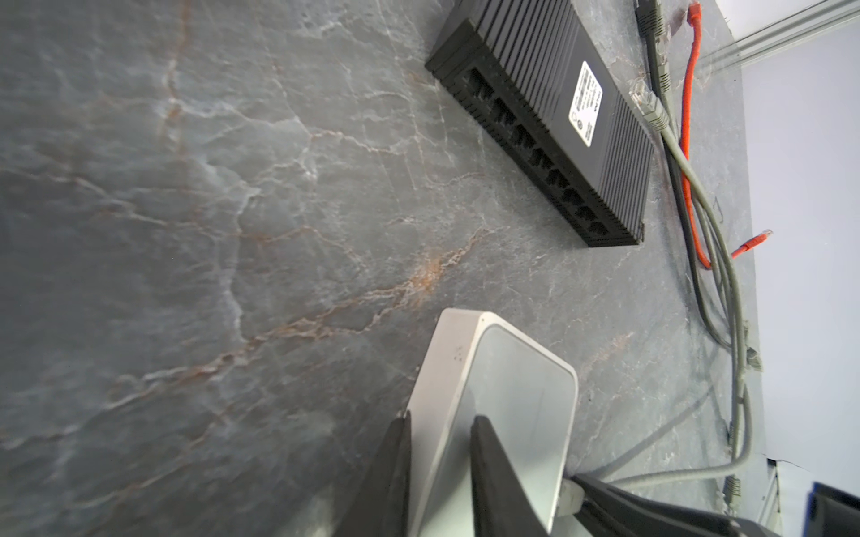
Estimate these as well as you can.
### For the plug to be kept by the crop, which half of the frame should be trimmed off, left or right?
left

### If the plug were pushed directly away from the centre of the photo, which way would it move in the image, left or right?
right

